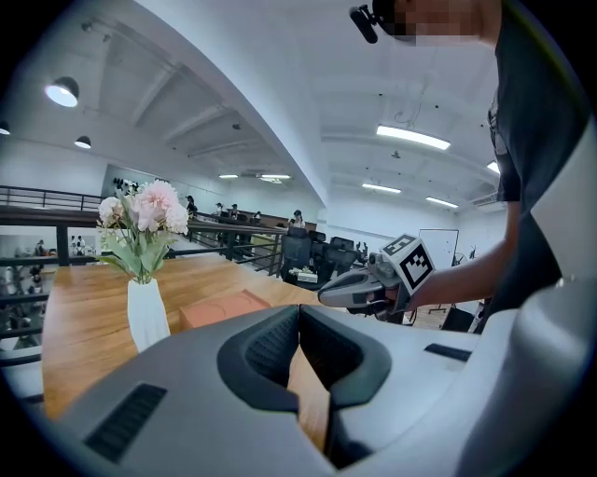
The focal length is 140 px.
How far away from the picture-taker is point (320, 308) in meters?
0.095

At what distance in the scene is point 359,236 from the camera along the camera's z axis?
5.668m

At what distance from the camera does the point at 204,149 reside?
441.4cm

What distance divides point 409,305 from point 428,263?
0.276 feet

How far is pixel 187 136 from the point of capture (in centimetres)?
346.2

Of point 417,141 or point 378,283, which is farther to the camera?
point 417,141

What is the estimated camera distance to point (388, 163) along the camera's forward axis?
3.606 meters

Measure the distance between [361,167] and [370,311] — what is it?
5167mm

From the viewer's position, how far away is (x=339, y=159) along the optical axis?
13.703 ft

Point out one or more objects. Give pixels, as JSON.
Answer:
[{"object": "white ceiling", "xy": [279, 84]}]

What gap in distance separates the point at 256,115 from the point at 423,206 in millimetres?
7029

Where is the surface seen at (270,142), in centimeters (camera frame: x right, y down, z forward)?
(-42.7, -145.3, 188.8)

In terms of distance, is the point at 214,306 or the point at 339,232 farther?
the point at 339,232

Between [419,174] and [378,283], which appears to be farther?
[419,174]

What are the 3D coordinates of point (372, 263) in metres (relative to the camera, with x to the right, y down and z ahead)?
(0.141, 0.050, 0.251)

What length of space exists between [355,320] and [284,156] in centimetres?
267.2

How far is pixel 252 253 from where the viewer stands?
11.385 feet

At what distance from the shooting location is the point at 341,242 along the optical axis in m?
2.144
